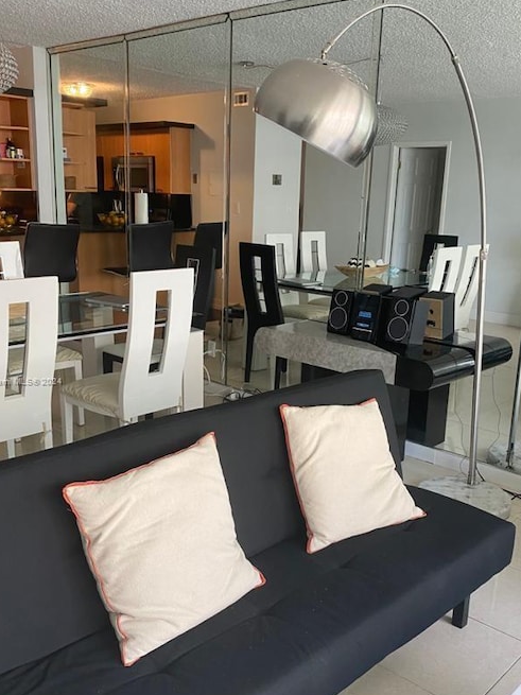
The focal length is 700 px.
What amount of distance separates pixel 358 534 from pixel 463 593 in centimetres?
35

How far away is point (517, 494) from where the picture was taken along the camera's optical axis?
132 inches

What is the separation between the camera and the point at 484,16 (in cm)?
346

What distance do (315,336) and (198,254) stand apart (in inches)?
50.7

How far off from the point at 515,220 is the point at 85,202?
175 inches

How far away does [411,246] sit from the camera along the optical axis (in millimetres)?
3789

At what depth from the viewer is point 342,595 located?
180 centimetres

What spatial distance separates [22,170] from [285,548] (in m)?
5.66

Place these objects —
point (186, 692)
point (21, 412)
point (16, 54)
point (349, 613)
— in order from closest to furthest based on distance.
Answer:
1. point (186, 692)
2. point (349, 613)
3. point (21, 412)
4. point (16, 54)

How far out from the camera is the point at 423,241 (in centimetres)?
374

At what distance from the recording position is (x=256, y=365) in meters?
4.95

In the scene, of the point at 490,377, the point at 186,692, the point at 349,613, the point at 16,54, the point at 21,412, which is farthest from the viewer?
the point at 16,54

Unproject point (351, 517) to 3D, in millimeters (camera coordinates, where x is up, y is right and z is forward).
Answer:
(-520, 279, 2104)

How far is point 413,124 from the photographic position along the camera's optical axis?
3.72 metres

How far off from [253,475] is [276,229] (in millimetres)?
2794

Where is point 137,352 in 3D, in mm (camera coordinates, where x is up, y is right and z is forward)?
(-26, -562, 3184)

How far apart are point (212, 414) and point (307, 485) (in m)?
0.36

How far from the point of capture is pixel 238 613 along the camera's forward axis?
173cm

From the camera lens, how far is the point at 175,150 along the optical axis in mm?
5286

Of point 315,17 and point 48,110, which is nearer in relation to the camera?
point 315,17

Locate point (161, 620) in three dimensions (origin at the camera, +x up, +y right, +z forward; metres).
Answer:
(-0.63, -0.23, 1.59)

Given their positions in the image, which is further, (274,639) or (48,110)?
(48,110)

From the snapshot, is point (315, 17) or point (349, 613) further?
point (315, 17)
